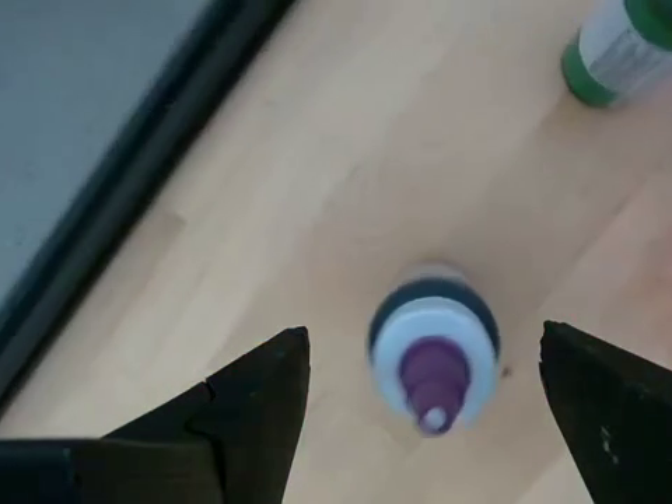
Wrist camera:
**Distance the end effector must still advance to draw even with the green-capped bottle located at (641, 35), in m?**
0.047 metres

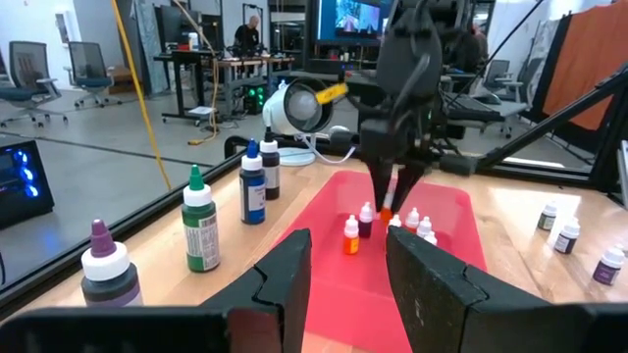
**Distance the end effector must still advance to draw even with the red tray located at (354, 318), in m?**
0.111 metres

